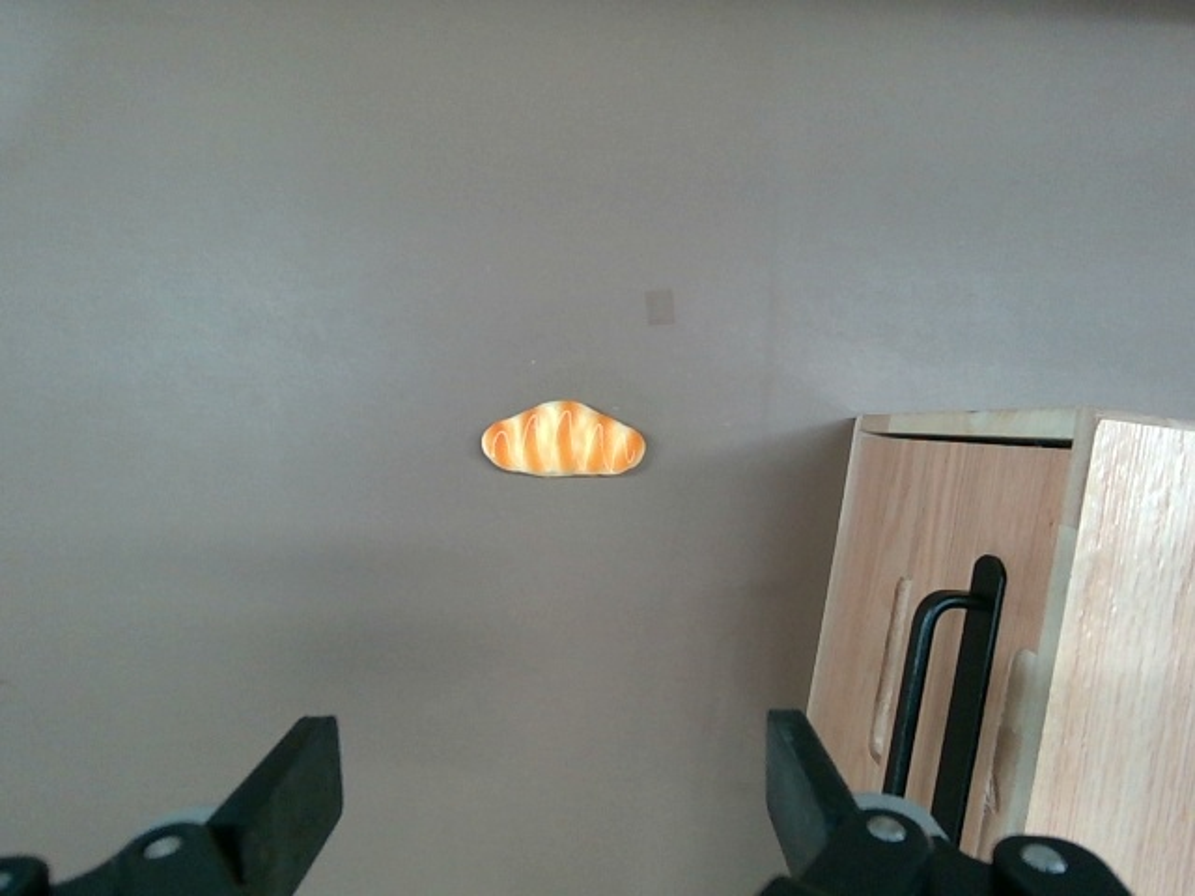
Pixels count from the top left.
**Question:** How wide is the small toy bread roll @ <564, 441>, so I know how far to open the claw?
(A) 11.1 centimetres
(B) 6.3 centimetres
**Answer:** B

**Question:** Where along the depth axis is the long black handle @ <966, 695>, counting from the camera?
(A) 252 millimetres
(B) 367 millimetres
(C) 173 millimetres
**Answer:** B

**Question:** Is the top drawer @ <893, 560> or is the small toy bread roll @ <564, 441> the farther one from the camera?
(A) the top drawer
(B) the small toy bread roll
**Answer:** B

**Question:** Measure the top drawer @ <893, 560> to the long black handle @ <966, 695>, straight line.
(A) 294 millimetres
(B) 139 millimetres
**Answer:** B

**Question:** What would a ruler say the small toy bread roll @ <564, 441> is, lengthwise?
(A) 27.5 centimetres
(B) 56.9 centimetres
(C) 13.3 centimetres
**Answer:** C

